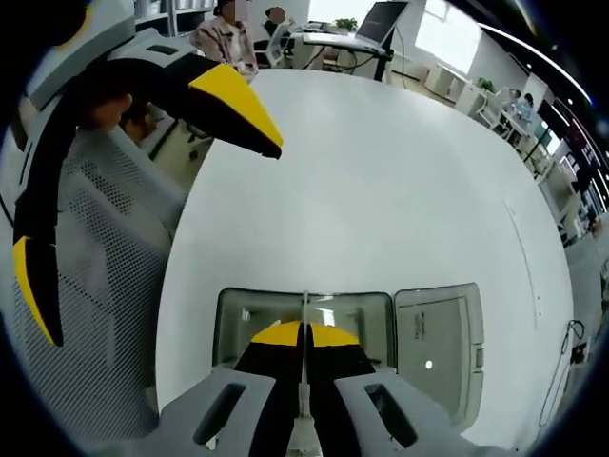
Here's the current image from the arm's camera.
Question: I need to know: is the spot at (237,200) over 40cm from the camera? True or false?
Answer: false

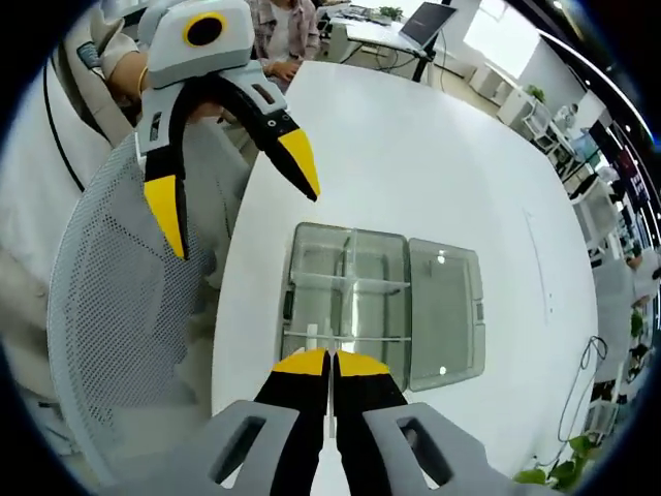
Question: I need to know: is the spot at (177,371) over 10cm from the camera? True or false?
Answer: true

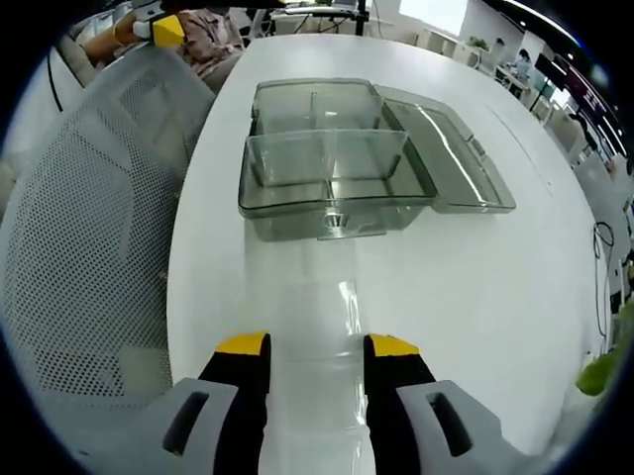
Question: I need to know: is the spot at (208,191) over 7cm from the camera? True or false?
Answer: true

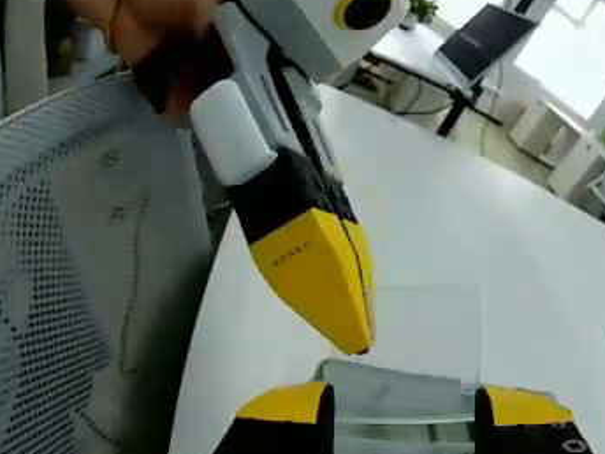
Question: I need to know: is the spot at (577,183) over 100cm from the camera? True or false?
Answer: true

